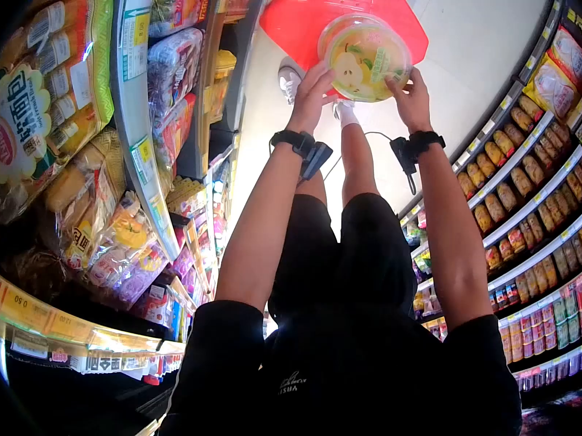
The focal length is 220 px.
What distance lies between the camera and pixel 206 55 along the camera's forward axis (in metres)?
0.399

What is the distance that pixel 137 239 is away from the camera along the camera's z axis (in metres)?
0.355

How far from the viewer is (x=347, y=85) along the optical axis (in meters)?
0.366

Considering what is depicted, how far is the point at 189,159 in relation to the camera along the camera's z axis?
68.4 cm

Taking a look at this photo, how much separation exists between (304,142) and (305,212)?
0.368 metres

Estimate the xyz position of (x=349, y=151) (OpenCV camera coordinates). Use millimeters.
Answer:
(210, -241, 769)

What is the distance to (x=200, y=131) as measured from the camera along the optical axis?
1.968 ft

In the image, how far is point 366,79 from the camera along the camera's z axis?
0.348m

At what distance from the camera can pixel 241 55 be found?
64.6 cm

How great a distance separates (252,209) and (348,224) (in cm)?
37.1

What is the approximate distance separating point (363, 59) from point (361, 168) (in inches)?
16.77

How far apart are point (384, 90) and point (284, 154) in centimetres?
25.1

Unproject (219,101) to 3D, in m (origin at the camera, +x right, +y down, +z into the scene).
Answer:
(-0.291, -0.464, 0.779)

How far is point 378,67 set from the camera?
0.323 meters

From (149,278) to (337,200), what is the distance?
0.608 m

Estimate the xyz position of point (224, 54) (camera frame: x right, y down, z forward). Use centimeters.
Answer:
(-24.2, -56.5, 60.3)

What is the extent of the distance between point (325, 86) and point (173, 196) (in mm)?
688

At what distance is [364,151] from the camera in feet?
2.446
